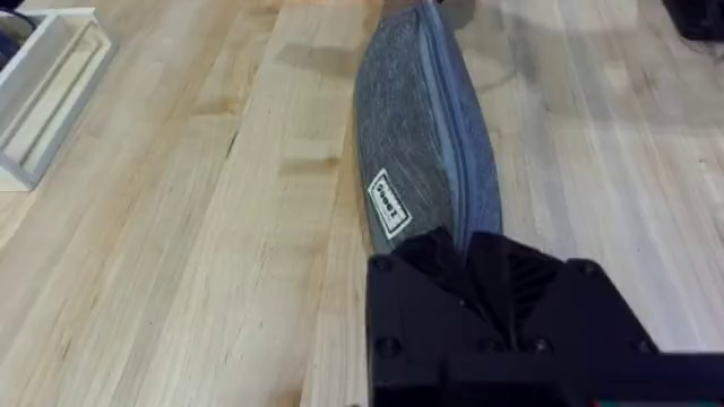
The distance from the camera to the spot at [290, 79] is 37 centimetres.
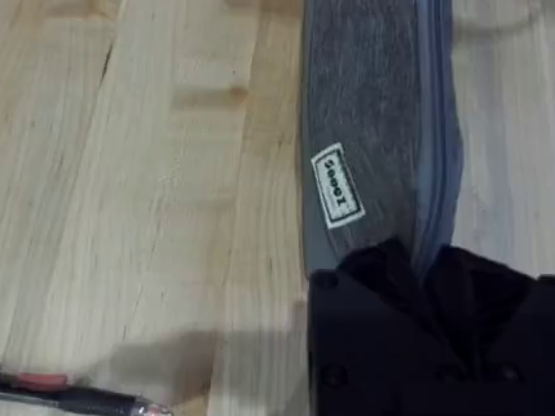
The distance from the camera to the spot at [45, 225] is 27 centimetres.
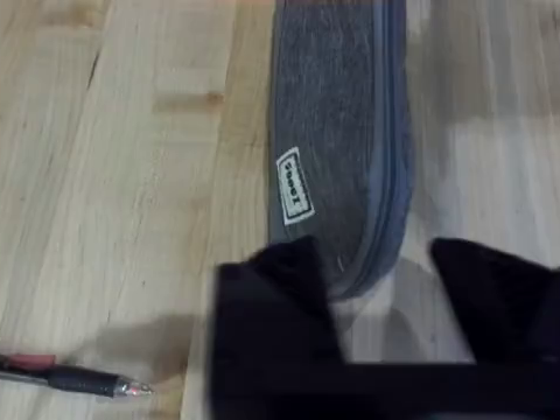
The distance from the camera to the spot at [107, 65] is 29 centimetres.
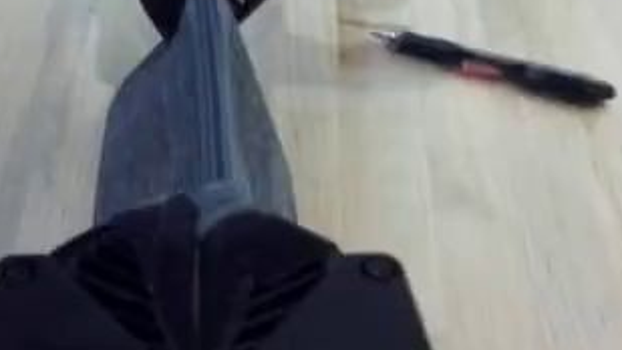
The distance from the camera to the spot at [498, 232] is 38 centimetres.
